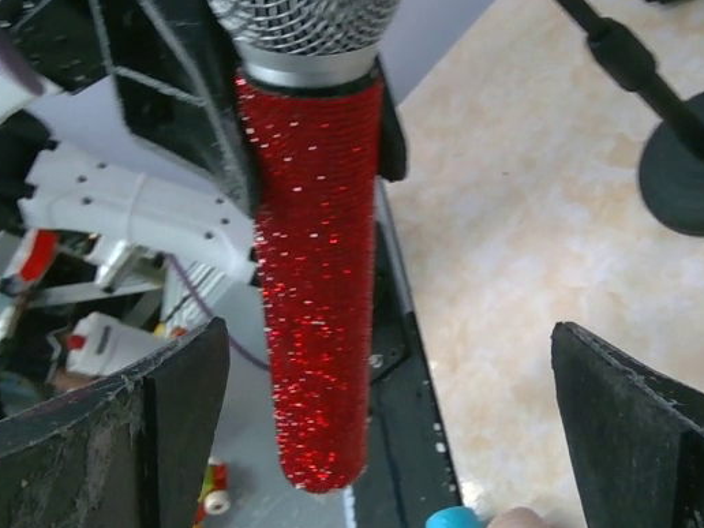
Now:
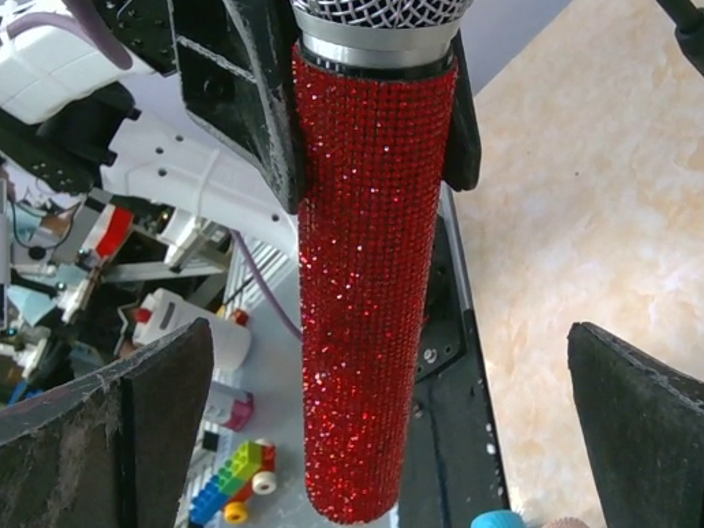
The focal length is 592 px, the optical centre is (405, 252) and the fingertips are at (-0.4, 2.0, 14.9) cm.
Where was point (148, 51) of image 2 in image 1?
[48, 67]
